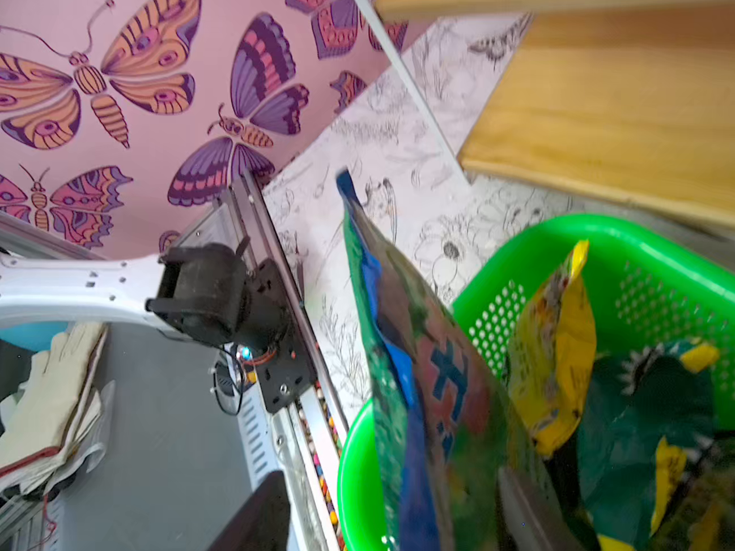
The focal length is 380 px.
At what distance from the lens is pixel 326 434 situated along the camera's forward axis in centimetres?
40.5

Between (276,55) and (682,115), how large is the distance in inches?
20.95

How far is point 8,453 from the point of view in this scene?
0.59m

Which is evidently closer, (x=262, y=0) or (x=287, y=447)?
(x=287, y=447)

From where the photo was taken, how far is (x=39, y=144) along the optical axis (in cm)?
55.8

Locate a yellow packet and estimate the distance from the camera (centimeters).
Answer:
[553, 349], 19.8 centimeters

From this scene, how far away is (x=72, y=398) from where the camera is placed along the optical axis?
61.8 centimetres

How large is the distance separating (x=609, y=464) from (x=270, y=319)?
1.200 feet

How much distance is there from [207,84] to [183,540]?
564 millimetres

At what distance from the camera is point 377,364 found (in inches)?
4.59

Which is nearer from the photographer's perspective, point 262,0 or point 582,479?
point 582,479

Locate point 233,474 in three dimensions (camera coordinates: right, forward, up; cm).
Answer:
(-15.2, 45.0, -21.2)

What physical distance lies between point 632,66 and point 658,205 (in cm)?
14.4

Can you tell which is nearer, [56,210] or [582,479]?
[582,479]

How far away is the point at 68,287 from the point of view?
37.7 cm

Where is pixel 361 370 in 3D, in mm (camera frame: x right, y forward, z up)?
(-5, 412, -95)

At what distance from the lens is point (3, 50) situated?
484 mm

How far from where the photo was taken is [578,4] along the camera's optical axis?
184mm
